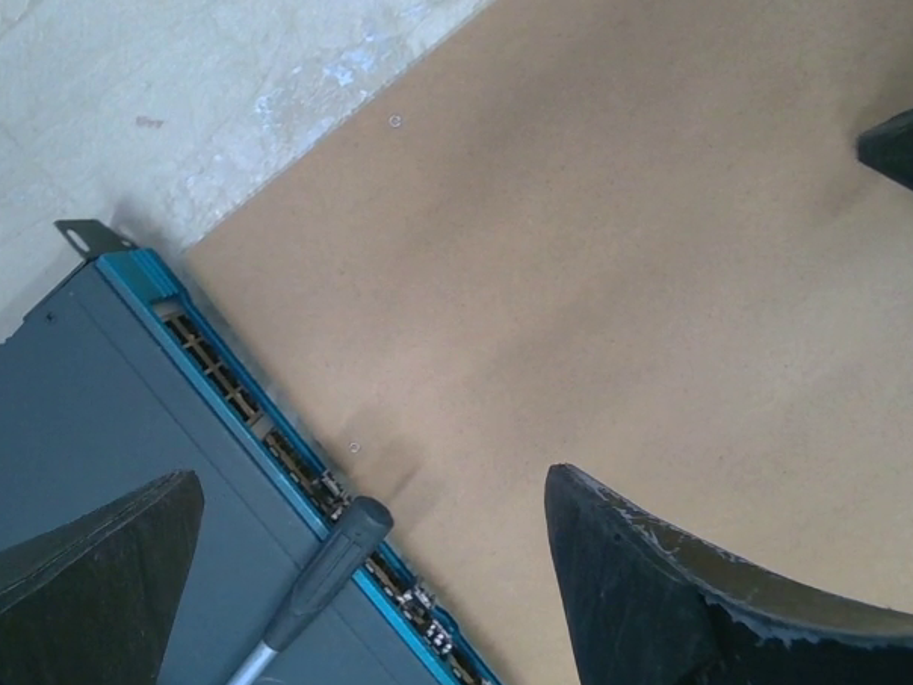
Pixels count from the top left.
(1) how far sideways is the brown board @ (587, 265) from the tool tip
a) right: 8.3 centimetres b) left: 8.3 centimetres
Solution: a) right: 8.3 centimetres
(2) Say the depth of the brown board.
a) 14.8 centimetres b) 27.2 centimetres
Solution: b) 27.2 centimetres
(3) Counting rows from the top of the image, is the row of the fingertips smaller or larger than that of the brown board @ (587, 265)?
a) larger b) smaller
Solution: a) larger
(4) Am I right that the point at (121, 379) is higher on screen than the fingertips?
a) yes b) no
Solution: a) yes
